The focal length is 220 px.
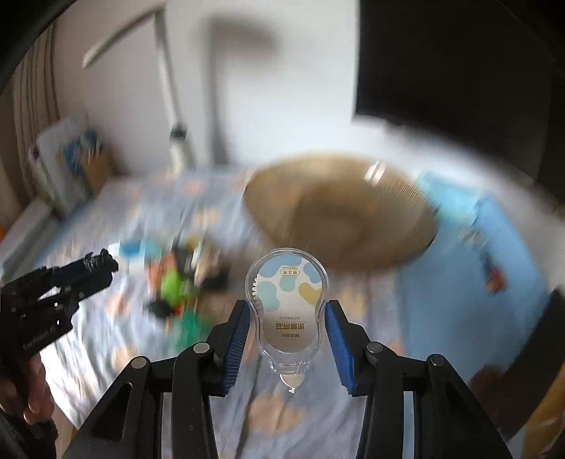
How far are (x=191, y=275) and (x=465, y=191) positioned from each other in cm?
49.7

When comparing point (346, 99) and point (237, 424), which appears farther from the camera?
point (346, 99)

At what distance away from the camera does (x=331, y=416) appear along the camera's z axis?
0.151 metres

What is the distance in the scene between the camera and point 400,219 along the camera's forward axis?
0.293 metres

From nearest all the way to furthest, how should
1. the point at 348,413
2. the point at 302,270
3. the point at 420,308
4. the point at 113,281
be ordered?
1. the point at 302,270
2. the point at 348,413
3. the point at 420,308
4. the point at 113,281

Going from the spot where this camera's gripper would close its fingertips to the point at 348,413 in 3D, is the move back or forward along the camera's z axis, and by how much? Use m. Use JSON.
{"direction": "forward", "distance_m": 0.021}

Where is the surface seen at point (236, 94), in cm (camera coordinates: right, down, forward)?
(-9.5, -30.9, 34.5)

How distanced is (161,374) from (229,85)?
1.524ft

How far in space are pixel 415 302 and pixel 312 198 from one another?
0.238 meters

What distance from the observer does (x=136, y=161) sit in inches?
19.19

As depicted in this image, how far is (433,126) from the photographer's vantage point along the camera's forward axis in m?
0.229

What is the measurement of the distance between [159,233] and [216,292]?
183 mm

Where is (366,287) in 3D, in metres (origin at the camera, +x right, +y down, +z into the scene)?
(0.099, 0.045, 0.248)

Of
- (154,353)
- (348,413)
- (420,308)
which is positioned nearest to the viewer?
(348,413)

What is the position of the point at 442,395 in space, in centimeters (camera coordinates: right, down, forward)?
(5.0, 4.6, 4.3)

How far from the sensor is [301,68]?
288 millimetres

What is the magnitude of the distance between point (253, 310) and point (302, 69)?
401 mm

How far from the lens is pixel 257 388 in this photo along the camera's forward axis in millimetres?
172

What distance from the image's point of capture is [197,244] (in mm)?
294

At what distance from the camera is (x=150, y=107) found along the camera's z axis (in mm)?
371

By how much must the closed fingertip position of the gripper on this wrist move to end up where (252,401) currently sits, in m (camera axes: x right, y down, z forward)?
(-0.030, 0.102, 0.034)

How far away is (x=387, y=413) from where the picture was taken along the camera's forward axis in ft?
0.135

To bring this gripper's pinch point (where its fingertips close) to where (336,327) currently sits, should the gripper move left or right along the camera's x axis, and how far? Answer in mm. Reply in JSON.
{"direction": "right", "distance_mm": 22}

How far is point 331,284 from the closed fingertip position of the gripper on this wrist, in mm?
136

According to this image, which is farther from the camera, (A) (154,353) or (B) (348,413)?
(A) (154,353)

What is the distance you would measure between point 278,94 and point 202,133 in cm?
19.6

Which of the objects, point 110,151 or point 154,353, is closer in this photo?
point 154,353
